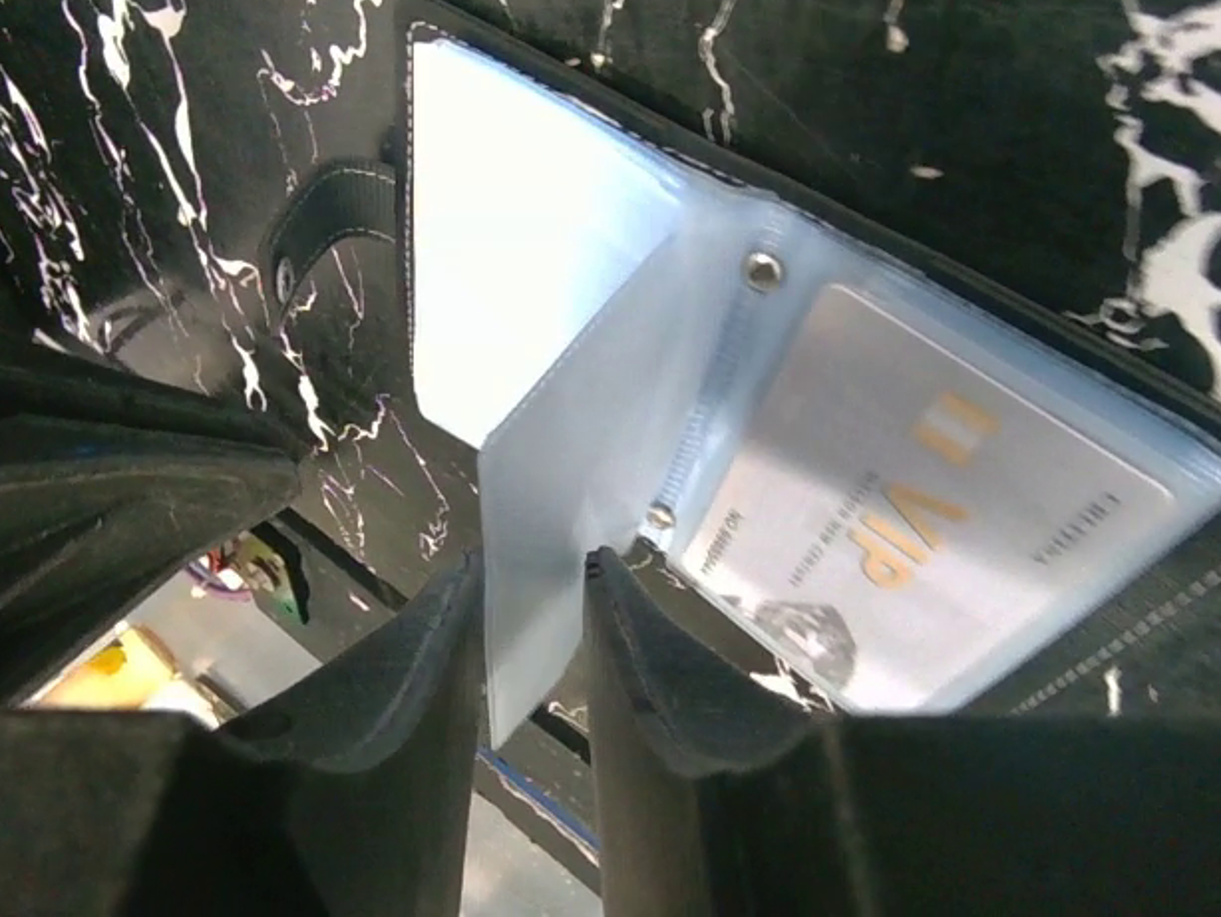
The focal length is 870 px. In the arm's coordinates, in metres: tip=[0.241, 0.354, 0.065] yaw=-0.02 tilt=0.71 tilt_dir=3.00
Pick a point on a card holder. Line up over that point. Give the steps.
Card holder: at (736, 384)
Spot straight below the gripper: (635, 459)
Gap right in the image ≈ 0.014 m
Gap up in the image ≈ 0.021 m
Image right, in the arm's axes = (cos(yaw), sin(yaw)) = (cos(-0.02), sin(-0.02)) = (1.000, -0.020)
Image up, in the arm's axes = (-sin(yaw), cos(yaw)) = (0.020, 1.000)
Move = gap right × image right + gap up × image up = 0.014 × (1.000, -0.020) + 0.021 × (0.020, 1.000) = (0.014, 0.021) m
New position = tip + move = (0.241, 0.354) + (0.014, 0.021) = (0.255, 0.375) m
Length of the move = √(0.014² + 0.021²) = 0.025 m
Lined up before the move (within 0.02 m)? 0.025 ≥ 0.02, so no
